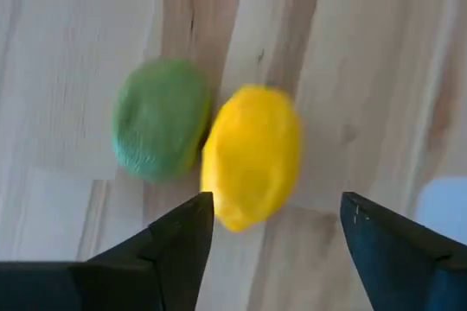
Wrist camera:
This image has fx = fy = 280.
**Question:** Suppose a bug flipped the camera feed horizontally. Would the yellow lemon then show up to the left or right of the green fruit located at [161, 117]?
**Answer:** Left.

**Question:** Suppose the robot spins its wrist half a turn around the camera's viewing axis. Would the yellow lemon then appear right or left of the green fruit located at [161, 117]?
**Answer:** Left.

